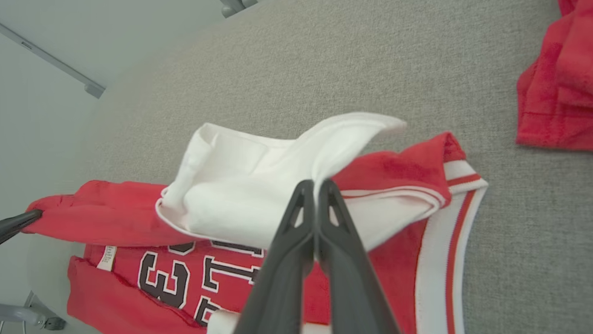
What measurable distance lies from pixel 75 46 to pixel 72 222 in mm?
979

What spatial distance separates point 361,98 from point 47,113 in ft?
4.981

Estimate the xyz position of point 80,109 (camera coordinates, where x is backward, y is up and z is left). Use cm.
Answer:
(-131.4, 25.2, 94.6)

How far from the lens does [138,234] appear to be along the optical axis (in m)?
0.265

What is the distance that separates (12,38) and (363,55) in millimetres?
1326

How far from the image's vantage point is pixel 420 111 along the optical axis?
0.192 m

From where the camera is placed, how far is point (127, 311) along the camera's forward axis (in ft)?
0.915

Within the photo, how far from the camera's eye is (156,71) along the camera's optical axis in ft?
1.619

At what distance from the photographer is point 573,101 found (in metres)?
0.119

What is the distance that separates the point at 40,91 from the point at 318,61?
1.394 meters

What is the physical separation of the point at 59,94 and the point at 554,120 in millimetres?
1583

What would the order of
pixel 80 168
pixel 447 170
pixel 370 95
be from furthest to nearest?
1. pixel 80 168
2. pixel 370 95
3. pixel 447 170

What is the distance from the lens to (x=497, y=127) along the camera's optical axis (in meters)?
0.163

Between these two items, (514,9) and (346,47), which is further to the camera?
(346,47)

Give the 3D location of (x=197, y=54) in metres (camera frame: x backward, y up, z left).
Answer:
(-0.426, 0.160, 0.140)

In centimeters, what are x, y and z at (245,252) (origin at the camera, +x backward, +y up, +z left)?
(-22.5, -6.4, 3.8)

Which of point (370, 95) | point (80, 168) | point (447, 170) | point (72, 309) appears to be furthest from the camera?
point (80, 168)

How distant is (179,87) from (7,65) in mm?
1134

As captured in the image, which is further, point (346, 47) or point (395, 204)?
point (346, 47)

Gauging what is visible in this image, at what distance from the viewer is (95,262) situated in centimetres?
34.6

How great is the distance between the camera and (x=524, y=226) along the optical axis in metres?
0.141

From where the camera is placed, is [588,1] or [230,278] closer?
[588,1]

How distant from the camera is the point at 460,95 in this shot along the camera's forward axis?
0.181m
